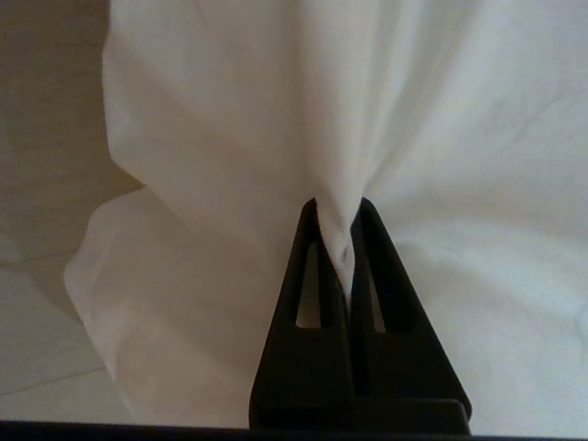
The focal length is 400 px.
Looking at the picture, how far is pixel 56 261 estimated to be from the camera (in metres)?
0.615

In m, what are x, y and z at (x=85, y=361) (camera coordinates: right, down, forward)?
(-0.319, 0.217, 0.609)

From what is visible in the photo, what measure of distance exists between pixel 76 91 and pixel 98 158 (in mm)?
122

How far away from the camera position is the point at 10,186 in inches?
24.39

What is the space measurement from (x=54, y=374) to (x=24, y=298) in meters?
0.122

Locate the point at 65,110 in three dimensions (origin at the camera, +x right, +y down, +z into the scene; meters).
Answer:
(-0.377, -0.182, 0.664)

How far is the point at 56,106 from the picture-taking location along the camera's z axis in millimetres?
660

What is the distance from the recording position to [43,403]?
58.3 cm

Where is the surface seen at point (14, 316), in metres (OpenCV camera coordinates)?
(-0.412, 0.143, 0.589)

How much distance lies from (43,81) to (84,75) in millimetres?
64

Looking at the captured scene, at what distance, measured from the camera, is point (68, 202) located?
0.639 meters

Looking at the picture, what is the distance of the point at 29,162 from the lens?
2.074ft

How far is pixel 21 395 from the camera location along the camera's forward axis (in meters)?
0.575

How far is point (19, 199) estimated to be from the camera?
0.618m

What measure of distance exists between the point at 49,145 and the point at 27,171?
0.173ft

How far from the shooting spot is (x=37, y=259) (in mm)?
608
